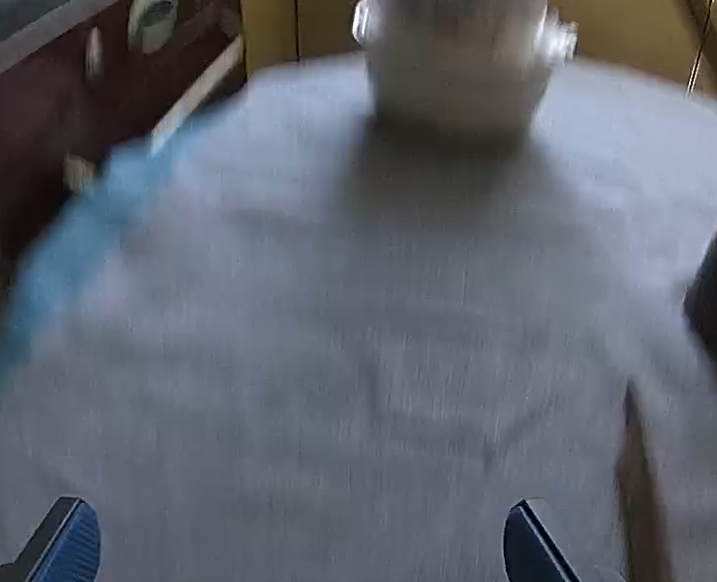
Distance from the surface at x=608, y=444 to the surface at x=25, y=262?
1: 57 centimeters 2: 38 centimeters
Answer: 2
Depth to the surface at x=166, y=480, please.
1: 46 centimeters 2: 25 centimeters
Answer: 2
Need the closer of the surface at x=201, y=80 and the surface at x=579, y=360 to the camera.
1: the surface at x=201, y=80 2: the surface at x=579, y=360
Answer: 2
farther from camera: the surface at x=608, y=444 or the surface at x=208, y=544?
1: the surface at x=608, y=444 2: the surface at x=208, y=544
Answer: 1
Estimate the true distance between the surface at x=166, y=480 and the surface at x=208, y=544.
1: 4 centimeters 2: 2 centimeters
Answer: 1
